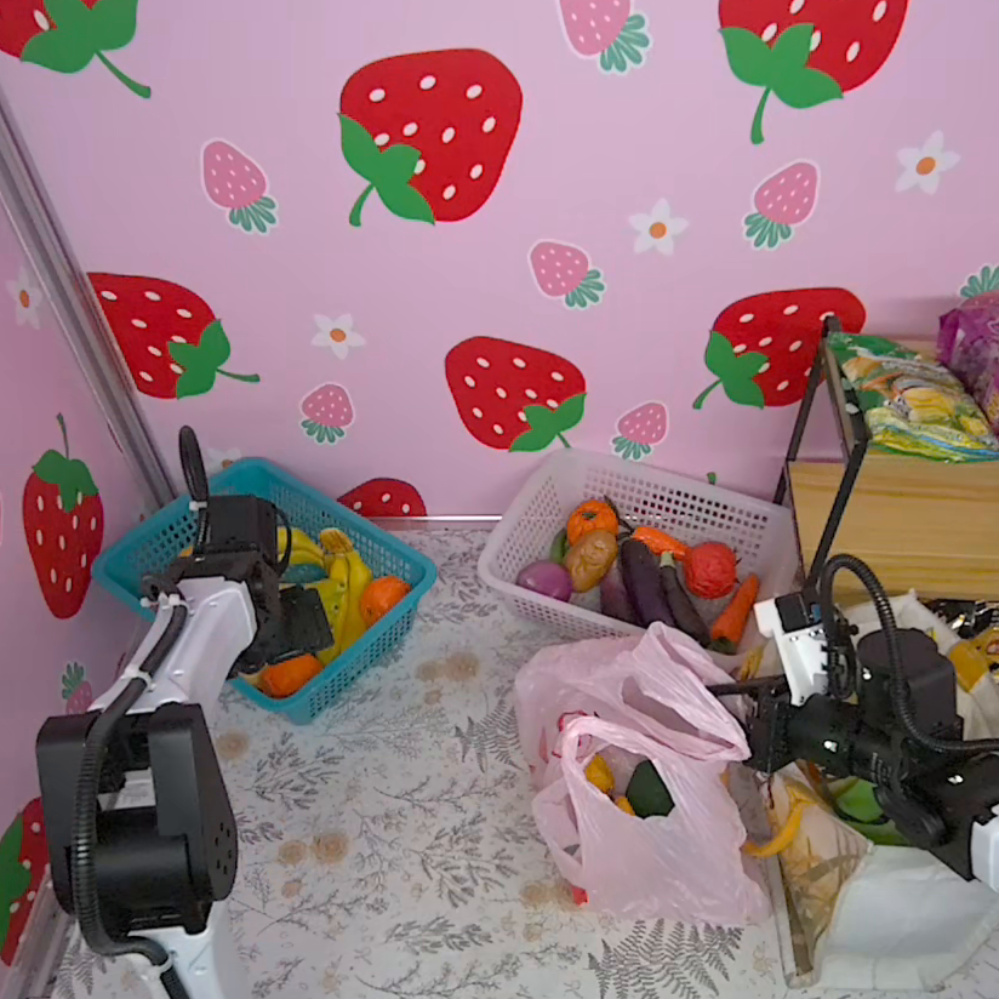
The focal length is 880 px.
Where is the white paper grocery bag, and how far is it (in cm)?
(908, 919), 76.2 cm
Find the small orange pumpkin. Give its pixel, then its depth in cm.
(589, 517), 117.7 cm
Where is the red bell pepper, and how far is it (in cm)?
(711, 570), 110.5 cm
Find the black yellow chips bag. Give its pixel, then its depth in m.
(995, 639), 1.003 m
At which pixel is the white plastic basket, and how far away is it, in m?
(538, 495), 1.172 m
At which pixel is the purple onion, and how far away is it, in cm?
(549, 578), 110.7 cm
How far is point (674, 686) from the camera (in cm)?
73.1
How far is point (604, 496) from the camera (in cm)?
119.6
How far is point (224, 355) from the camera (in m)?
1.077
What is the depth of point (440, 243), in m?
0.962
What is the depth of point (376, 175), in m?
0.916
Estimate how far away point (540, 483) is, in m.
1.167
